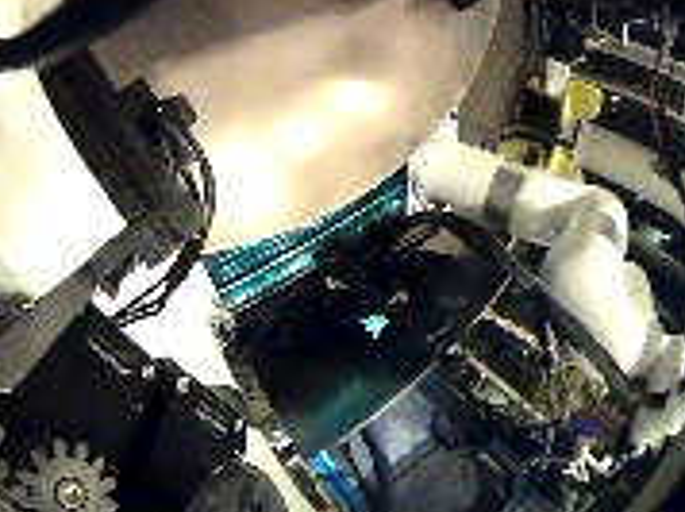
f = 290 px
Of the surface at [325, 98] and the surface at [282, 375], the more distant from the viewpoint is the surface at [282, 375].
Of the surface at [359, 171] and the surface at [255, 140], the more distant from the viewpoint is the surface at [359, 171].
Of the surface at [325, 313] and the surface at [267, 182], the more distant from the viewpoint is the surface at [325, 313].
